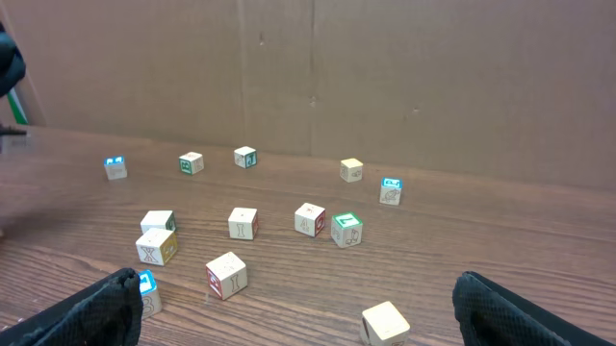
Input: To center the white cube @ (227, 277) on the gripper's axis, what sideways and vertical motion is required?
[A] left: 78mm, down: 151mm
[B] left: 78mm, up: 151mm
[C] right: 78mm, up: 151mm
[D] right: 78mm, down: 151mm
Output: A
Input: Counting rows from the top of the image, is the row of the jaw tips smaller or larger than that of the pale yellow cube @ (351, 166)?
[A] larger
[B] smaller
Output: A
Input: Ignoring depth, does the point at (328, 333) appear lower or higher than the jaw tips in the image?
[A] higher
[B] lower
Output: B
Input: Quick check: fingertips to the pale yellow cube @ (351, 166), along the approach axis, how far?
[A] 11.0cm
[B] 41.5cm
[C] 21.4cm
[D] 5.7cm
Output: B
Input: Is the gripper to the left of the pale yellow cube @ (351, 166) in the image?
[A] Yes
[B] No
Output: A
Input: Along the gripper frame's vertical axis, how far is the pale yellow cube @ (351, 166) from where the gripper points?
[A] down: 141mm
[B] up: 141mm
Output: A
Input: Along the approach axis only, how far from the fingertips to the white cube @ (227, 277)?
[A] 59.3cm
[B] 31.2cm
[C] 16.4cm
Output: C
